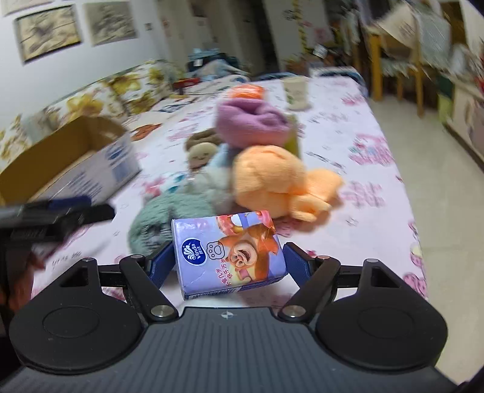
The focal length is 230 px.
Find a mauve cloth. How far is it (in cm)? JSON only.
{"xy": [246, 121], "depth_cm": 21.3}
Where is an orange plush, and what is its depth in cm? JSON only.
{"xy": [271, 179], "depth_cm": 19.9}
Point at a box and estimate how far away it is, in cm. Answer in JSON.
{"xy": [224, 254], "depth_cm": 11.2}
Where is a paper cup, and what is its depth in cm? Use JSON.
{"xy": [295, 85], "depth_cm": 45.9}
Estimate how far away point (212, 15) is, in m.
2.602
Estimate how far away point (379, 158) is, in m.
0.269
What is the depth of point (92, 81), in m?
1.279
